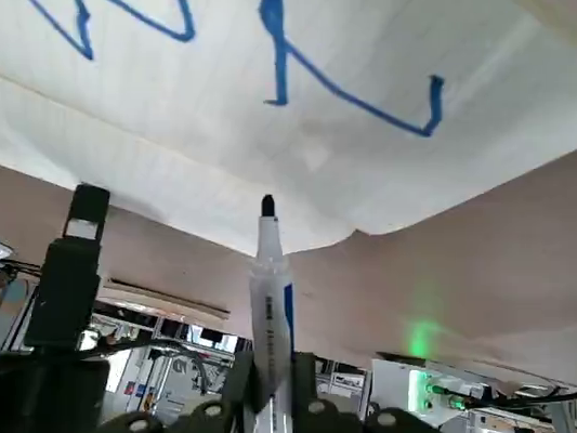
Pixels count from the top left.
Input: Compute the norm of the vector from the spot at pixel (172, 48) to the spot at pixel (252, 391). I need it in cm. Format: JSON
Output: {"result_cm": 11}
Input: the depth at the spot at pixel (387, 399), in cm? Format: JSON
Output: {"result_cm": 79}
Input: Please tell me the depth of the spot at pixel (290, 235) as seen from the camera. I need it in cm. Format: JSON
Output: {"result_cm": 26}
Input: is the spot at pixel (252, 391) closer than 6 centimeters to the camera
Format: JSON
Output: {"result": false}
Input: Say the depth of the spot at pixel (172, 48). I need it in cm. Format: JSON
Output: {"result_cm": 13}
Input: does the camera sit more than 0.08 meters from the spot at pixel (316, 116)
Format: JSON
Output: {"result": true}
